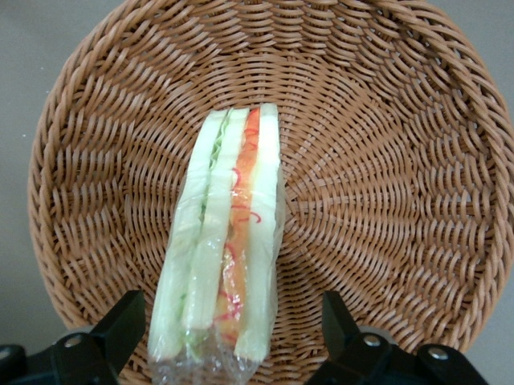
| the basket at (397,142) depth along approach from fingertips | 6.8 cm |
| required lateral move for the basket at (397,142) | Right |
